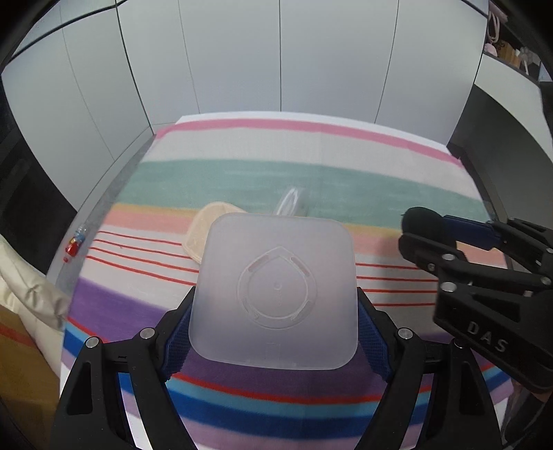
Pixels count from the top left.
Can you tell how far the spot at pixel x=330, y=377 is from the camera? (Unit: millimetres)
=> 129 millimetres.
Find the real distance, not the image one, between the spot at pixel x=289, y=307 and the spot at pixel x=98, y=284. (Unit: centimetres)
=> It's about 21.1 centimetres.
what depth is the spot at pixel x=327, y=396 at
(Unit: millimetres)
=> Its depth is about 120 millimetres.
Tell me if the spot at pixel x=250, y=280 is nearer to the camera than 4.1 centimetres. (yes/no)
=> no
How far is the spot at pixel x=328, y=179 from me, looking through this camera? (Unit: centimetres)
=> Somewhere near 23.6 centimetres.
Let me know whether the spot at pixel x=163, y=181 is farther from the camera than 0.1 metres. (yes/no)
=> yes
